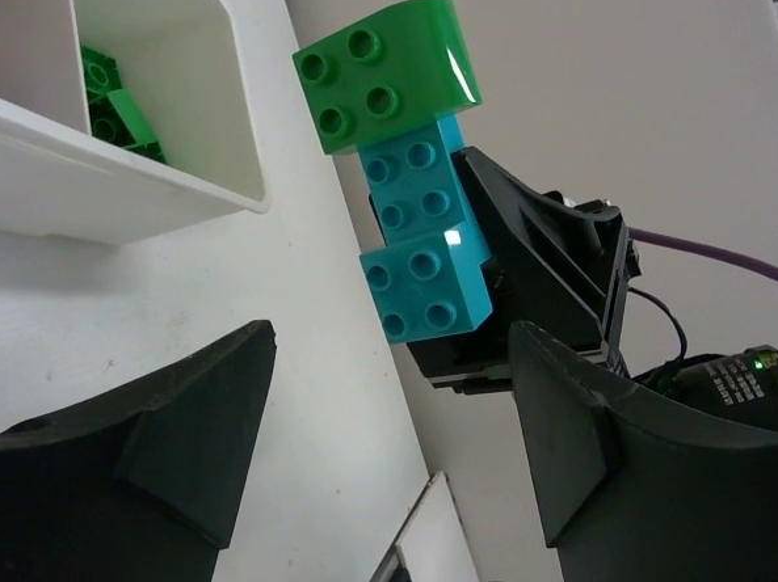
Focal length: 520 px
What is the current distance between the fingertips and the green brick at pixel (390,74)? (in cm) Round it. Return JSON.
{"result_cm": 7}
